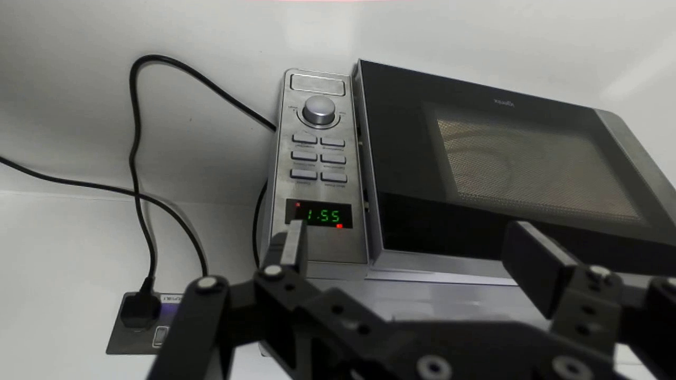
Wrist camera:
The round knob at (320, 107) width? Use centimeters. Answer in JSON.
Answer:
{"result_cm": 3.2}
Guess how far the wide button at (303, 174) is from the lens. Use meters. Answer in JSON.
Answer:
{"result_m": 0.315}
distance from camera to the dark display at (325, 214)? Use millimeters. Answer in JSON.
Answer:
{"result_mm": 296}
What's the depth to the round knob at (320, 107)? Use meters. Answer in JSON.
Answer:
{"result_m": 0.357}
